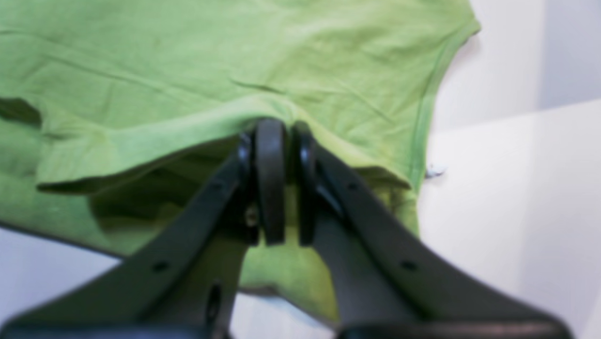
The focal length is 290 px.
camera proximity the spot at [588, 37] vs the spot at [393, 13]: the spot at [393, 13]
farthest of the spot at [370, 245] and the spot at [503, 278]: the spot at [503, 278]
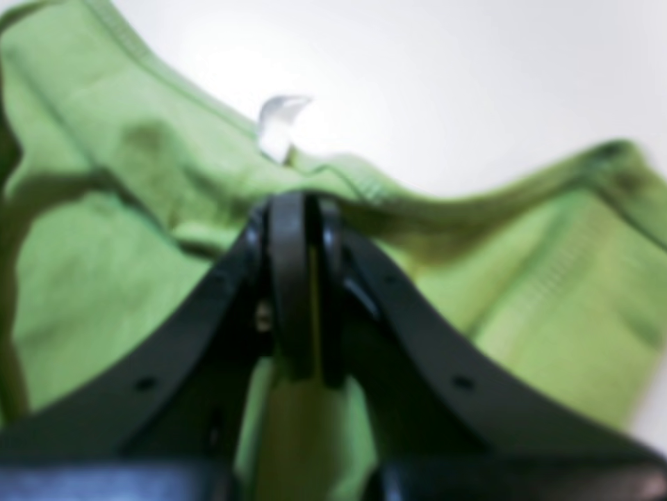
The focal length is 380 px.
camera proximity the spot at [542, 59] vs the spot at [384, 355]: the spot at [384, 355]
